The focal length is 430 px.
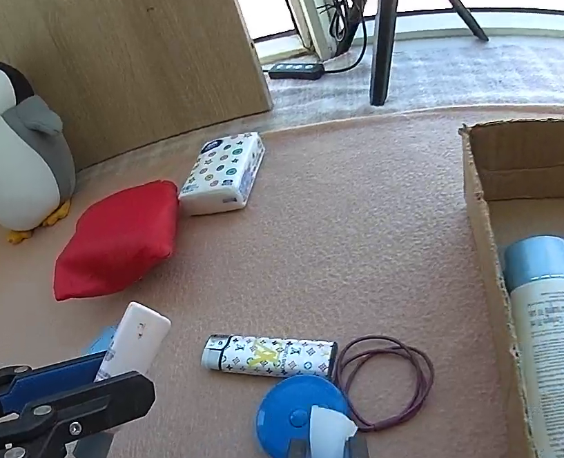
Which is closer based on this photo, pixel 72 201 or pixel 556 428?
pixel 556 428

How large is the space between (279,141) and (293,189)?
72 mm

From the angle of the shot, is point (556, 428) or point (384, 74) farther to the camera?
point (384, 74)

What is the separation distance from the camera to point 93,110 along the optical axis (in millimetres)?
460

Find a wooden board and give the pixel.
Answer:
(83, 1)

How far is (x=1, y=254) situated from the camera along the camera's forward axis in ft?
1.566

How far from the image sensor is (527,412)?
0.122 meters

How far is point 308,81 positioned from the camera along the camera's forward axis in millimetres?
465

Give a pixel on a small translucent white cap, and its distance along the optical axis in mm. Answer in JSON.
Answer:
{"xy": [329, 456], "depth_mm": 94}

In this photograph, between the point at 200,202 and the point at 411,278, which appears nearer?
the point at 411,278

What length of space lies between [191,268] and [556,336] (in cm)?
24.8

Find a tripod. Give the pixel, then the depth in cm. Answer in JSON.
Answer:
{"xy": [386, 1], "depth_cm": 34.9}

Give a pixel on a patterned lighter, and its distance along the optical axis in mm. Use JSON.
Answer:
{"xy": [269, 356], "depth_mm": 232}

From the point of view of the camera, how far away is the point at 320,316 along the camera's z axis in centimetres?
25.2

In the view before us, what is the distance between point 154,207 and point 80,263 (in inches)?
2.78

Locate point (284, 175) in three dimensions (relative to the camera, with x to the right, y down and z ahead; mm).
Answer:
(2, -44, 354)

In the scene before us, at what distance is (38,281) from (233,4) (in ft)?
1.085

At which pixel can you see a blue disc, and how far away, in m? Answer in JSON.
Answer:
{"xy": [286, 412], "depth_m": 0.204}

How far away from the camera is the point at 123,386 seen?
138 mm

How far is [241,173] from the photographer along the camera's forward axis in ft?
1.098

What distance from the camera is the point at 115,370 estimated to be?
151 mm

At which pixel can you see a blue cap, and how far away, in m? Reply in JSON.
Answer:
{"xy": [542, 261], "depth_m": 0.189}

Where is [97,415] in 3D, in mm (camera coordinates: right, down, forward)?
(-63, 58, 124)
